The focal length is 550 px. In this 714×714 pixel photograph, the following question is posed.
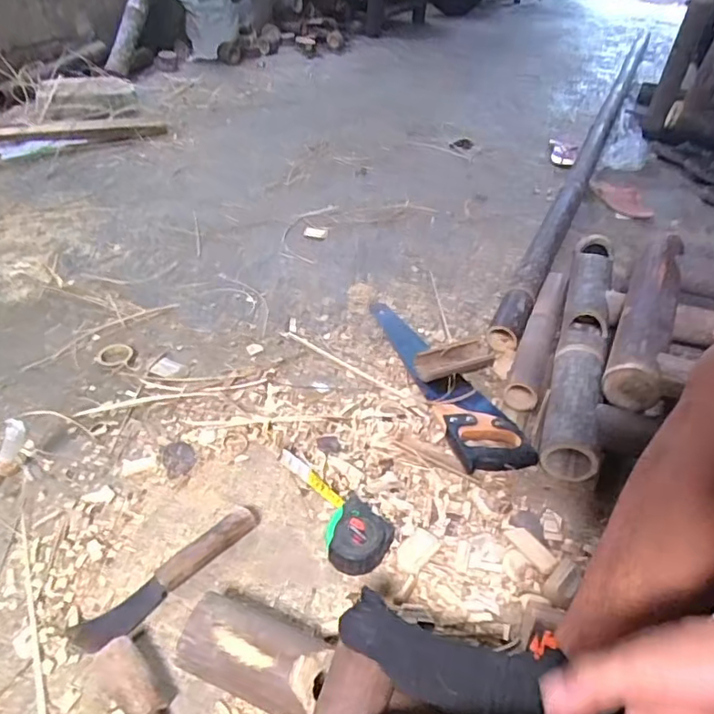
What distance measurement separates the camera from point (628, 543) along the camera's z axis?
46.2 cm

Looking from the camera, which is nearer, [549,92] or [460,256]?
[460,256]

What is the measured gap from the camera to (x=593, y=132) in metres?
1.780

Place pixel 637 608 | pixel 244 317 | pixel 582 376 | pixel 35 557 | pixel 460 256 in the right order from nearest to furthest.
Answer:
pixel 637 608, pixel 35 557, pixel 582 376, pixel 244 317, pixel 460 256

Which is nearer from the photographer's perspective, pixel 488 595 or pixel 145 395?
pixel 488 595

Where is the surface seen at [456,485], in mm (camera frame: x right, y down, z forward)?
(139, 179, 769)

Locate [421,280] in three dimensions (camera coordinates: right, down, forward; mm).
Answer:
(138, -165, 1190)

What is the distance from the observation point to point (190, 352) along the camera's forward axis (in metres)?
0.961

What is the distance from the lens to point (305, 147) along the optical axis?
152.4 centimetres

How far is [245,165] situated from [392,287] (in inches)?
22.78

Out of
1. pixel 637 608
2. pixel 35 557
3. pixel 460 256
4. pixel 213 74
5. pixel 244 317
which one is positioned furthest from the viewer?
pixel 213 74

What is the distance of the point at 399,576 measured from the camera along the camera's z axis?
0.677 m

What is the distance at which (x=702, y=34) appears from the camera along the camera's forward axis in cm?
172.8

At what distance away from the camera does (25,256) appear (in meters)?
1.116

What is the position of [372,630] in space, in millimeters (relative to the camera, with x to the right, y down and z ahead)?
(15, 252, 510)

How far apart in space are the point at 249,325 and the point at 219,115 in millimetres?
959

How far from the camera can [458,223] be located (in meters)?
1.354

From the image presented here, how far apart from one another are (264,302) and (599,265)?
2.236 feet

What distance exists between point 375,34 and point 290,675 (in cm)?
234.2

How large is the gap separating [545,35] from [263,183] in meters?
1.813

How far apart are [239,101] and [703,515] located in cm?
171.2

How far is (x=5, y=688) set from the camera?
55.5 cm
